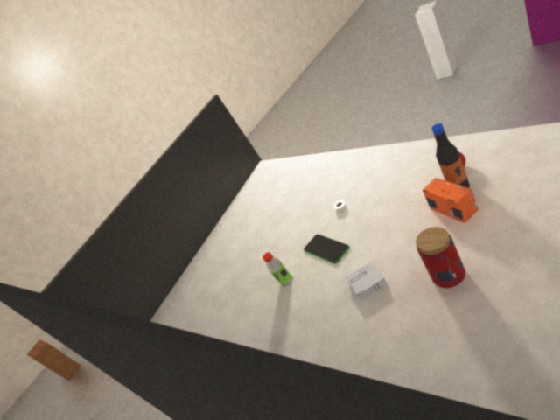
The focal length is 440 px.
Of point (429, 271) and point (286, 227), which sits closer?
point (429, 271)

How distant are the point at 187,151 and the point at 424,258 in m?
1.08

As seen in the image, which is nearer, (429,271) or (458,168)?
(429,271)

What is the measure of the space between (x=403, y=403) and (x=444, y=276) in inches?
28.33

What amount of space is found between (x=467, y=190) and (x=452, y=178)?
0.307ft

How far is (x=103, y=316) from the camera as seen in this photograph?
29.44 inches

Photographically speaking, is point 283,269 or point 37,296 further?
point 283,269

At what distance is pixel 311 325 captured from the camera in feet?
4.00

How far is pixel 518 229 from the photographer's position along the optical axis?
3.616 ft

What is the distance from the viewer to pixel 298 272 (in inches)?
55.04

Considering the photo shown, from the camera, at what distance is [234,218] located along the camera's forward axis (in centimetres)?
183.7

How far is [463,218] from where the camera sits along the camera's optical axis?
1.19 meters

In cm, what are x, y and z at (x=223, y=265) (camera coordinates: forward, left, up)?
(163.3, 21.2, -20.9)

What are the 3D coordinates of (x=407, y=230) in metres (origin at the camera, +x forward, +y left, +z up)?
(1.291, -0.378, -0.061)

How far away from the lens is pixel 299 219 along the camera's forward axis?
1599mm

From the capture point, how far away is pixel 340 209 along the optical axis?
149.7cm

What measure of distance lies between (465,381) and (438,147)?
615 millimetres

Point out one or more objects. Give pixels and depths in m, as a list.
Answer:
- phone (326, 248): 1.398 m
- box (366, 280): 1.198 m
- bottle (277, 269): 1.337 m
